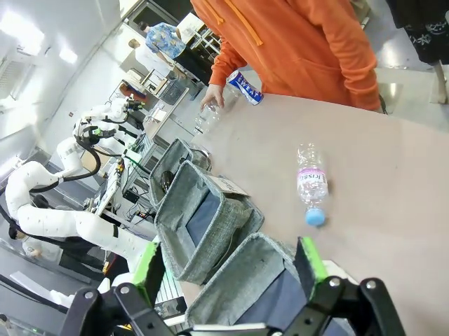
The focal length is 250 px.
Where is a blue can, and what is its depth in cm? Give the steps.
Pixel: (237, 80)
Opposite edges: (231, 74), (260, 102)
Apparent span = √((260 - 231)² + (102 - 74)²) = 40 px
True span ≈ 13.5 cm
Distance from the camera = focal length · true span / apparent span = 250 · 13.5 / 40 = 84.4 cm
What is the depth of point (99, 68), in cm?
481.0
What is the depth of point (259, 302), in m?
0.407
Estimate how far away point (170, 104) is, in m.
2.524
